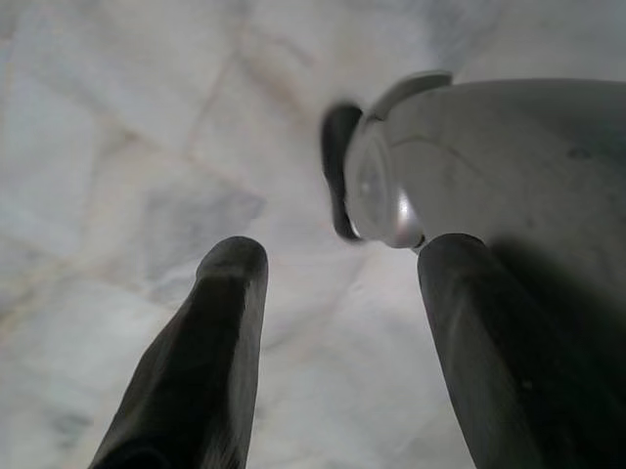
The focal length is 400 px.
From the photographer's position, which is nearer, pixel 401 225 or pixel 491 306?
pixel 491 306

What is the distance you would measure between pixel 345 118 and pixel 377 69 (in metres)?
0.080

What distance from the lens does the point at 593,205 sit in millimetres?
87

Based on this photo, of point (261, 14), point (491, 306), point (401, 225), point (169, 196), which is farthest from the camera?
point (169, 196)

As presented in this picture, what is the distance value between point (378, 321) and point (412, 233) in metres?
0.465

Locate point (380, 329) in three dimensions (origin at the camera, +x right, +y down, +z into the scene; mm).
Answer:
(108, 157, 672)

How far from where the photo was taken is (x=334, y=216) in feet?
1.999

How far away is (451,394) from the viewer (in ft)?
0.267

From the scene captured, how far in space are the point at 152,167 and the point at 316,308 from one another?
342 millimetres

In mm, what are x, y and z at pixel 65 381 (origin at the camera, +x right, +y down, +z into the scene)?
(-498, 283, 776)

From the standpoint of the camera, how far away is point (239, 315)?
6.9 cm

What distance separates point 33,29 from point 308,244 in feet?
1.615

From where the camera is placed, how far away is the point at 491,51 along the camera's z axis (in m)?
0.538

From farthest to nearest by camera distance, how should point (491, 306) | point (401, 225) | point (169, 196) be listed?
point (169, 196), point (401, 225), point (491, 306)

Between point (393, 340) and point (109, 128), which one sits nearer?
point (109, 128)

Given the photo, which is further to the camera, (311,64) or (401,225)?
(311,64)

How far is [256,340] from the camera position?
0.288ft

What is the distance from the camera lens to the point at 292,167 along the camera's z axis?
23.21 inches

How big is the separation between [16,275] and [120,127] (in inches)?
12.81

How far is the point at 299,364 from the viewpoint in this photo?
697mm

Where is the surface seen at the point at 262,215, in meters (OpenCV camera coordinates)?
(-0.084, -0.035, 0.613)

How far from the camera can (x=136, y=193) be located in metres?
0.606

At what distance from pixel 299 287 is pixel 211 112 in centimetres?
30.3
